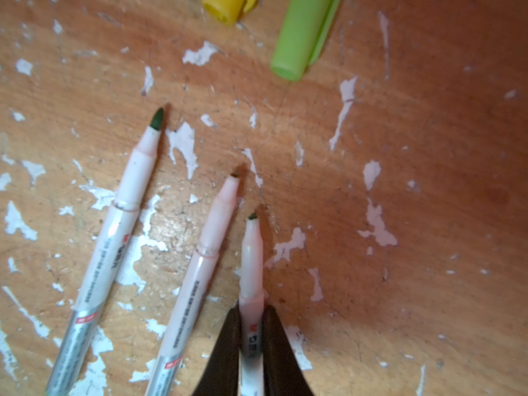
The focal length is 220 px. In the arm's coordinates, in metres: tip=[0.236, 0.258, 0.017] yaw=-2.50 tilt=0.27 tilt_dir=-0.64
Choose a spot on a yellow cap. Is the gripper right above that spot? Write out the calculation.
Yellow cap: pixel (225, 14)
Spot straight below the gripper: (249, 317)
Offset right in the picture ~ -0.008 m
Offset up in the picture ~ 0.105 m
Picture right, in the arm's axes = (cos(yaw), sin(yaw)) = (cos(-2.50), sin(-2.50)) = (-0.801, -0.598)
Picture up, in the arm's axes = (-sin(yaw), cos(yaw)) = (0.598, -0.801)
Move = offset right * picture right + offset up * picture up = -0.008 * (-0.801, -0.598) + 0.105 * (0.598, -0.801) = (0.069, -0.079) m
New position = tip + move = (0.236, 0.258) + (0.069, -0.079) = (0.305, 0.179) m
Distance to move = sqrt(0.069**2 + (-0.079)**2) = 0.105 m
Lined up (within 0.02 m)? 0.105 >= 0.02, so no
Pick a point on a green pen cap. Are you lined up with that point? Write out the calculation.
Green pen cap: pixel (309, 18)
Spot straight below the gripper: (249, 317)
Offset right in the picture ~ 0.018 m
Offset up in the picture ~ 0.103 m
Picture right, in the arm's axes = (cos(yaw), sin(yaw)) = (cos(-2.50), sin(-2.50)) = (-0.801, -0.598)
Picture up, in the arm's axes = (-sin(yaw), cos(yaw)) = (0.598, -0.801)
Move = offset right * picture right + offset up * picture up = 0.018 * (-0.801, -0.598) + 0.103 * (0.598, -0.801) = (0.047, -0.093) m
New position = tip + move = (0.236, 0.258) + (0.047, -0.093) = (0.283, 0.165) m
Distance to move = sqrt(0.047**2 + (-0.093)**2) = 0.104 m
Lined up (within 0.02 m)? 0.104 >= 0.02, so no
